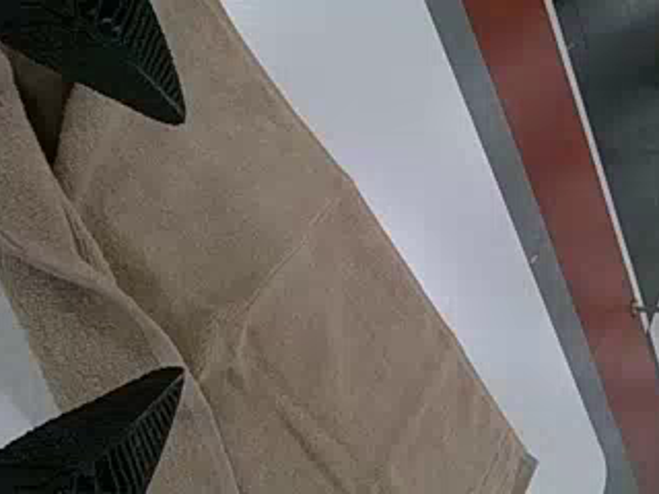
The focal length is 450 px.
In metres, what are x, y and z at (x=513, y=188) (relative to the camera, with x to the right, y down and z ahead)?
(0.874, -0.279, 2.044)

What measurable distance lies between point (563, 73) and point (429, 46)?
99.17 inches

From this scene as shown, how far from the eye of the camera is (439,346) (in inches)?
17.06

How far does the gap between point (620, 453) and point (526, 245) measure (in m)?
1.68

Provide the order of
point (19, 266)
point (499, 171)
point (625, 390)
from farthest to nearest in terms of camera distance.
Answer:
1. point (625, 390)
2. point (499, 171)
3. point (19, 266)

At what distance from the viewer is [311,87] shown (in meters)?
0.38

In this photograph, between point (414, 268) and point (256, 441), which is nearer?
point (256, 441)

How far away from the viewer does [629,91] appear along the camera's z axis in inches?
126.18

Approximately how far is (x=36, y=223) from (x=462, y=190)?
1.264 ft

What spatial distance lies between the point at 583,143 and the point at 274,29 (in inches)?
109.82

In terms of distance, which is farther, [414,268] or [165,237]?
[414,268]

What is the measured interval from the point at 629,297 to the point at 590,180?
3.098ft

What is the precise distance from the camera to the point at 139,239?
10.99 inches

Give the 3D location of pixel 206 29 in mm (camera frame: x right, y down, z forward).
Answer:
(-84, -150, 314)

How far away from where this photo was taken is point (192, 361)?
288mm

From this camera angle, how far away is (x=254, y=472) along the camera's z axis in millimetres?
320

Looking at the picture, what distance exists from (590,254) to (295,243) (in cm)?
271.5

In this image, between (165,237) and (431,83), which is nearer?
(165,237)

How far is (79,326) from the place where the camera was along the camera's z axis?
0.841 feet

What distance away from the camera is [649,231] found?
10.763 feet

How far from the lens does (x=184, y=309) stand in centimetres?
28.8

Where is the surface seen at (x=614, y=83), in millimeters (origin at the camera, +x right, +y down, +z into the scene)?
(2056, -1184, 3027)

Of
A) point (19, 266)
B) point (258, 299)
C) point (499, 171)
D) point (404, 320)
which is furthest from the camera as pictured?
point (499, 171)
